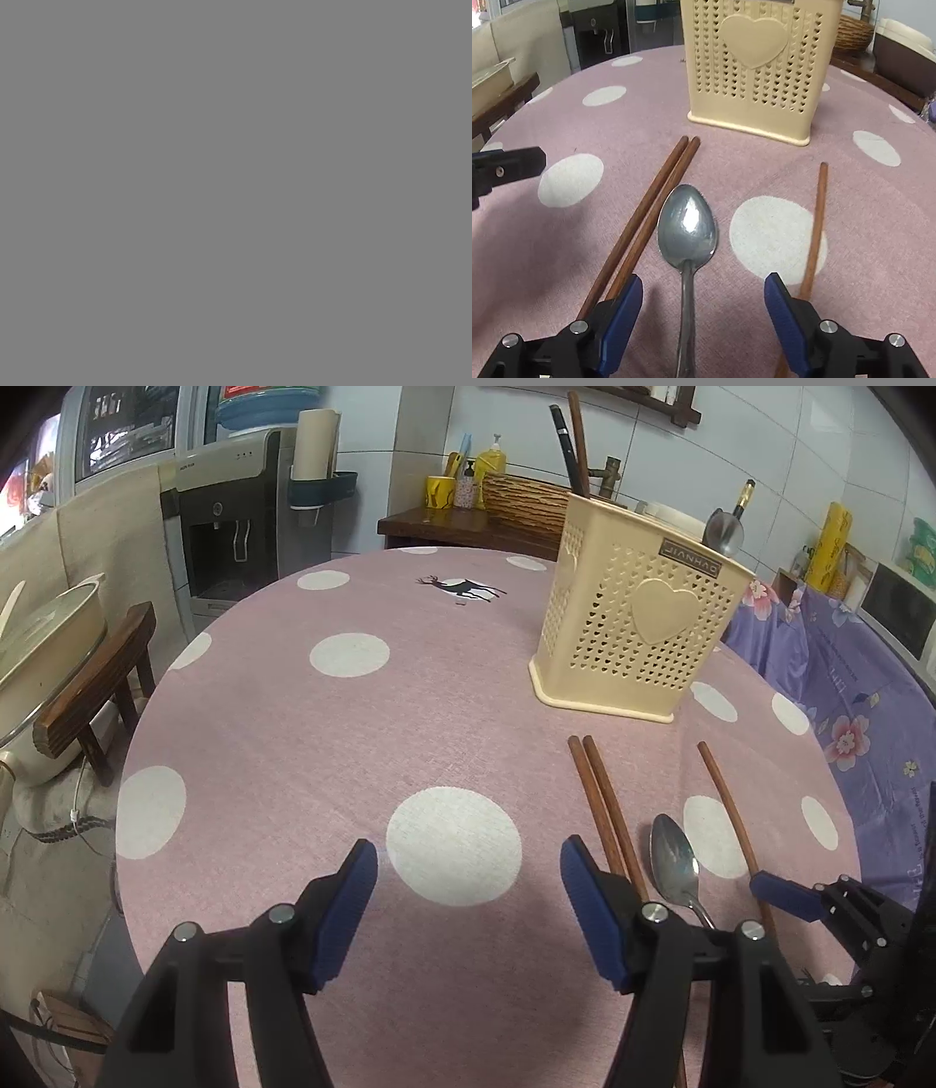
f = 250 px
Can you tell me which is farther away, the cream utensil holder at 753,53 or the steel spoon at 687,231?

the cream utensil holder

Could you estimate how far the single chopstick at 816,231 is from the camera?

about 16.2 cm

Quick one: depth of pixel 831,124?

about 27.8 cm

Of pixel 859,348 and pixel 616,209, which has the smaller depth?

pixel 859,348

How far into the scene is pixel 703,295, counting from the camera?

about 13.3 cm

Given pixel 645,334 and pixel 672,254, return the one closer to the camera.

pixel 645,334

